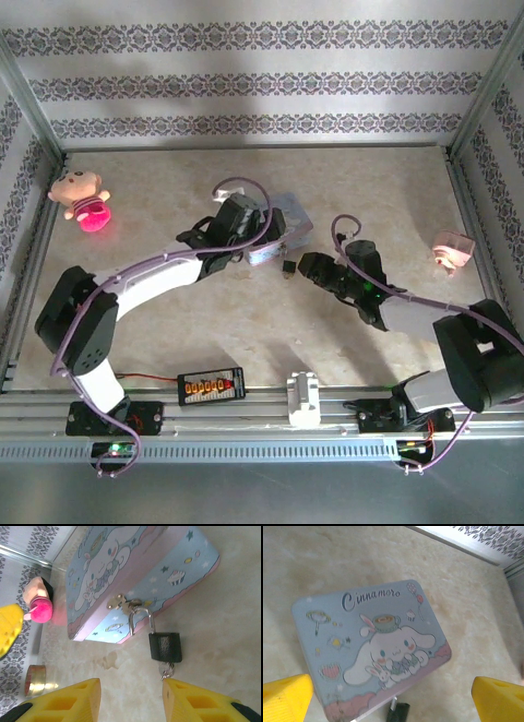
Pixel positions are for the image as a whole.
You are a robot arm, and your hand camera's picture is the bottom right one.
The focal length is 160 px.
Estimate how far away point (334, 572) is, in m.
0.269
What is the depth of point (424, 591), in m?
0.353
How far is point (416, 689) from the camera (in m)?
0.266
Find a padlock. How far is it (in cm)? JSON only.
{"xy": [399, 712], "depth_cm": 22.2}
